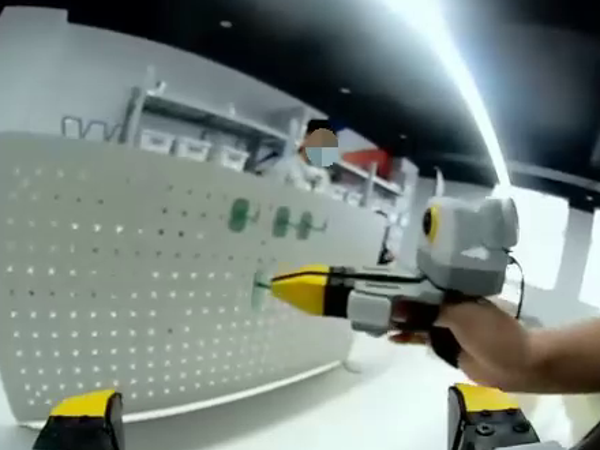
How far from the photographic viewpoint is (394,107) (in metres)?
3.406

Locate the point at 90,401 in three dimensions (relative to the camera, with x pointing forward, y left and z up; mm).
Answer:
(71, 77, -63)

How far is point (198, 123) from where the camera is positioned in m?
2.614

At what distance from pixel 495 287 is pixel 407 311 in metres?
0.073

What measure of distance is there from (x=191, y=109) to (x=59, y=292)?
236.5 centimetres

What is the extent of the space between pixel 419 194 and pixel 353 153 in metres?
1.844

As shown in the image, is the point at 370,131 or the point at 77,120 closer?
the point at 77,120

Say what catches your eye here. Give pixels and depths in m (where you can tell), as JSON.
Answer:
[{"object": "white pegboard mounting plate", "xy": [115, 278], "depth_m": 0.275}, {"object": "green hook assembly", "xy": [263, 288]}]

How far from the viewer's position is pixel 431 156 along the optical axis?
4735 mm

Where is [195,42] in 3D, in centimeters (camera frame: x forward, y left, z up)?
(241.2, 101.7, 190.5)

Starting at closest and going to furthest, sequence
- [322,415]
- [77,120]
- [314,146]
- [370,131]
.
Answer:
[322,415] → [314,146] → [77,120] → [370,131]

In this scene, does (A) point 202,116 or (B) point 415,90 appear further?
(B) point 415,90

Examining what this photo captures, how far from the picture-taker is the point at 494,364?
158 millimetres

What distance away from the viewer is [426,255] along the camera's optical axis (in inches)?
8.12

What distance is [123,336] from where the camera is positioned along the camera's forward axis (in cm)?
28.6

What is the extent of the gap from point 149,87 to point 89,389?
221.1cm

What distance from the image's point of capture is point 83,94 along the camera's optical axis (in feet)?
6.264

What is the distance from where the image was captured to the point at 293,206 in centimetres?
44.8
